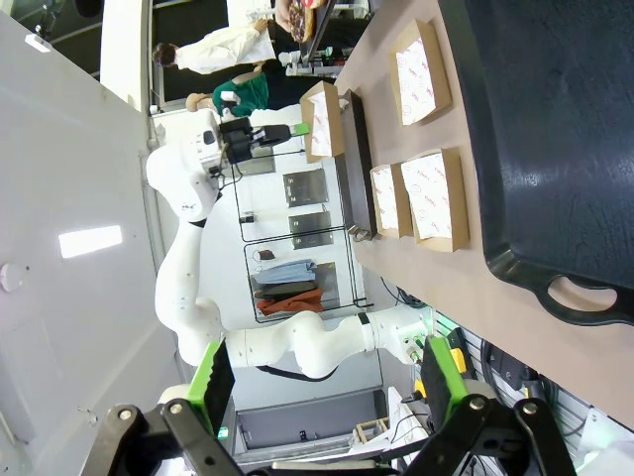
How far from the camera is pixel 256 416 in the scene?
427.5 cm

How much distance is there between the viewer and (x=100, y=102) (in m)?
2.882

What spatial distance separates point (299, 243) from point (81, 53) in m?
3.783

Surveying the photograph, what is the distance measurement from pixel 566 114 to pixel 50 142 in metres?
2.895

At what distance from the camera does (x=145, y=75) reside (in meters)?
3.715

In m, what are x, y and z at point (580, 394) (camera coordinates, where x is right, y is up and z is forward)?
(0.254, -0.145, 0.267)

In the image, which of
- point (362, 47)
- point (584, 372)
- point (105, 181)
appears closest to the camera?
point (584, 372)

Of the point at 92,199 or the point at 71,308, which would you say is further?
the point at 92,199

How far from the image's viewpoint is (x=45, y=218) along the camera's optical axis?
1935mm

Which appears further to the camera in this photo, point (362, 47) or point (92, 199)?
point (92, 199)

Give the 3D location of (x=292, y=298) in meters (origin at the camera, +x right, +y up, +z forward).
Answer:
(-0.360, -0.653, 4.412)

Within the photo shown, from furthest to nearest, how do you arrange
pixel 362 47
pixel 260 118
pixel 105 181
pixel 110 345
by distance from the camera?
pixel 260 118 > pixel 105 181 > pixel 110 345 > pixel 362 47

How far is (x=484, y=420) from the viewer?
0.081m

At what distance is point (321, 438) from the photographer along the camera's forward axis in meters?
4.364

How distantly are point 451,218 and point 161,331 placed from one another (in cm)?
410.5

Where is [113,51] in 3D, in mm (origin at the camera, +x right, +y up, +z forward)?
(-2553, 2389, 3427)

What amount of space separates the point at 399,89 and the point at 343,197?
0.624 m

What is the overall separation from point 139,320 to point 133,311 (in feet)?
0.504

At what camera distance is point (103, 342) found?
249.7cm

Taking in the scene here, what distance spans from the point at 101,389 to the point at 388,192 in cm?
269.4

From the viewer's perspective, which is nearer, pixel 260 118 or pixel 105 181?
pixel 105 181

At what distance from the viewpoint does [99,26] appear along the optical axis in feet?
10.792

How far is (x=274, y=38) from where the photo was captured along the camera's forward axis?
6.900ft
